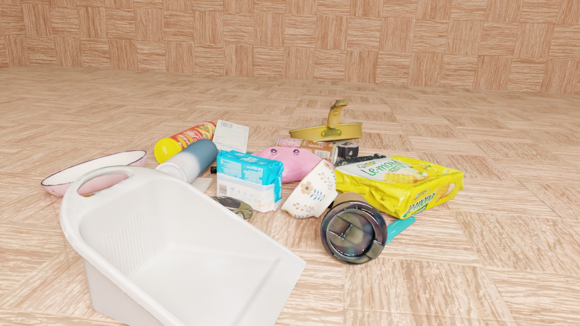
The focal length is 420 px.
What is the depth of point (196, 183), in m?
0.807
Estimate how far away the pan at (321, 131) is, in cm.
103.0
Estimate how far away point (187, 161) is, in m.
0.821
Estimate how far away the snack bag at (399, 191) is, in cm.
78.6
